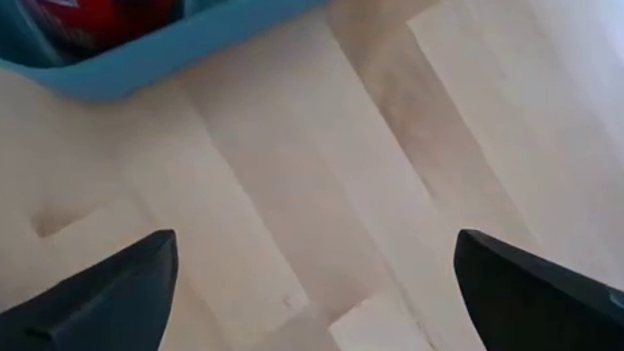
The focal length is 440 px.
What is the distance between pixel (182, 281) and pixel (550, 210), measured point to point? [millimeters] 233 mm
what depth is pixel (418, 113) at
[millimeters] 269 mm
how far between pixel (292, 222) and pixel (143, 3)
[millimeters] 129 mm
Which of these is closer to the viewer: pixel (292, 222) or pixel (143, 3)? pixel (143, 3)
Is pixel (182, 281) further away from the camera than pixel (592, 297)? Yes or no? yes
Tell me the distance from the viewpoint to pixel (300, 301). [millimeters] 231 mm
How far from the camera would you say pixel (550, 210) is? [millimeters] 289 mm
